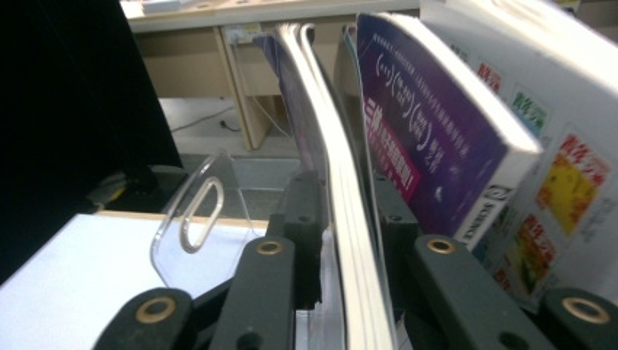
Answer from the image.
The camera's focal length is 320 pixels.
The photo places the point at (98, 282) at a depth of 38.9 cm.
Judging by eye, the point at (270, 70) is 152.2 cm from the camera.
The estimated distance from the point at (34, 153) to the point at (98, 282) is 113.9 cm.
In this image, the depth of the point at (248, 314) is roughly 5.0 cm.
